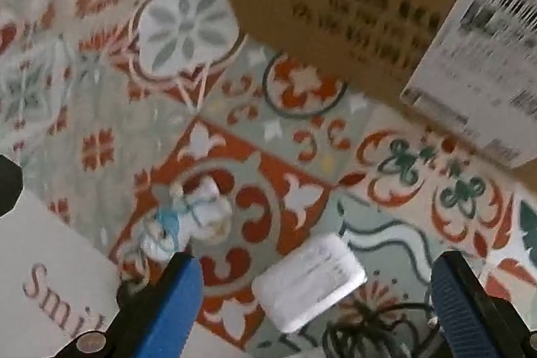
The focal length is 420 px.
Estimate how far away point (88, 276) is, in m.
0.21
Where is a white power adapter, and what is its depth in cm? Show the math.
Pixel: (315, 276)
Endpoints: (265, 312), (351, 251)
Size in the image = sqrt((351 - 265)^2 + (312 - 251)^2) = 105 px
Real size ≈ 4.4 cm
Distance from the camera = focal length * real size / size in the image = 420 * 4.4 / 105 = 17.6 cm
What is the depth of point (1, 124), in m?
0.25
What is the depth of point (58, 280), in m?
0.21
